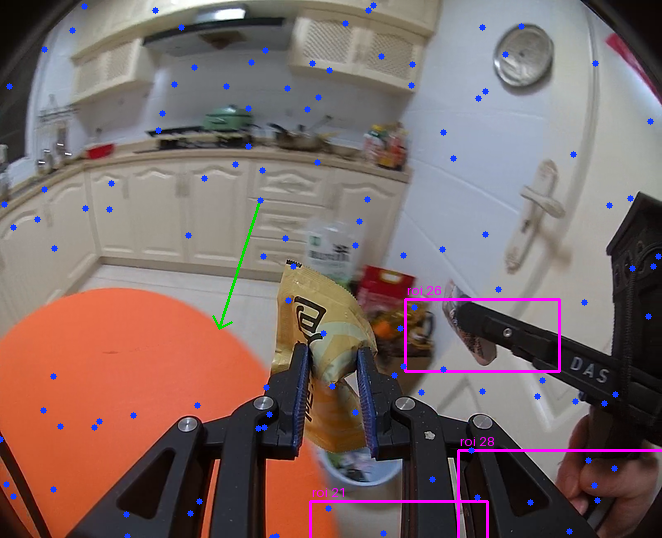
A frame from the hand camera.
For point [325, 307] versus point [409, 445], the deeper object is point [325, 307].
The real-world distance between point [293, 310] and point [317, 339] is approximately 2 cm.
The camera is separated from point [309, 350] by 11 cm.
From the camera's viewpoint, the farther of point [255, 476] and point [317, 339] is point [317, 339].
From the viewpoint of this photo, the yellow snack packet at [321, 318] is 12 cm away.
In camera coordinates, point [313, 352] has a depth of 11 cm.
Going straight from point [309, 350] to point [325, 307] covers 2 cm.
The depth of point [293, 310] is 12 cm.
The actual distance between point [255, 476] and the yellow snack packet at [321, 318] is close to 8 cm.
